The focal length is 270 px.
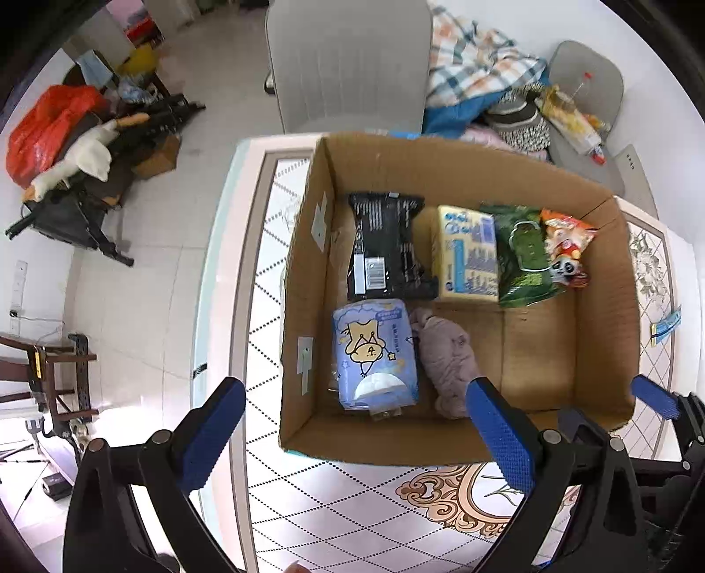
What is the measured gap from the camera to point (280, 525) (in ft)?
0.812

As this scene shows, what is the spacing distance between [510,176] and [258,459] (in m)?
0.408

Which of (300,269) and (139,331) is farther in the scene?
(139,331)

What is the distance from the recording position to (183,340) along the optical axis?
39.80 inches

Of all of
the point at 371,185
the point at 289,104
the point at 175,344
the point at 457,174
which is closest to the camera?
the point at 457,174

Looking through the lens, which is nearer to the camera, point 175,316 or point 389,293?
point 389,293

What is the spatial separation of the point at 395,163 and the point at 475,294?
0.460 feet

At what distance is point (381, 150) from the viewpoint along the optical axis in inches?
8.23

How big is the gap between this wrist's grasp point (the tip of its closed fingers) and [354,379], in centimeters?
10.5

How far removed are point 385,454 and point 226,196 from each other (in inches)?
13.43

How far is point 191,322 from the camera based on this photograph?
1.020 metres

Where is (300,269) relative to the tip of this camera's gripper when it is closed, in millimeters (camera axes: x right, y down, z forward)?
(-40, -58, 67)

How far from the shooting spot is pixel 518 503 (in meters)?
0.234

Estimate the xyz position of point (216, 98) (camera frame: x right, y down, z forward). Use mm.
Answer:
(-897, -1306, 1220)

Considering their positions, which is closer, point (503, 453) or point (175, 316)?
point (503, 453)

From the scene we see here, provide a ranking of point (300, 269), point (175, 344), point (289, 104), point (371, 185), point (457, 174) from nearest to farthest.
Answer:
point (300, 269)
point (457, 174)
point (371, 185)
point (289, 104)
point (175, 344)

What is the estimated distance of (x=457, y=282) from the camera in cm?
23.0

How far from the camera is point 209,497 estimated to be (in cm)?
25.0

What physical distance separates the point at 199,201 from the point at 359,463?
4.432 ft

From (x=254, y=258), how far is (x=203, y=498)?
334mm

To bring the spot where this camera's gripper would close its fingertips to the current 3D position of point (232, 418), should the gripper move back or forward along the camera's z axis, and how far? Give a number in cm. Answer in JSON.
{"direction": "back", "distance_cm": 4.0}

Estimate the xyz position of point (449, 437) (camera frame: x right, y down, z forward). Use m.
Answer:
(0.079, 0.115, 0.196)

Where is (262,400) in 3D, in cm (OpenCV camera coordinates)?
(-10.1, 11.1, 27.3)

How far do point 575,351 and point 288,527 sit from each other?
16.78 inches

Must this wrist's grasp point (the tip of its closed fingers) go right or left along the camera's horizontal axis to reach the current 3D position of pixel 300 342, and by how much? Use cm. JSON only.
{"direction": "left", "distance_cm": 4.2}

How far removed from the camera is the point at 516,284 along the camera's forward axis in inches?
9.02

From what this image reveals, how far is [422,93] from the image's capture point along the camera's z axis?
51.1cm
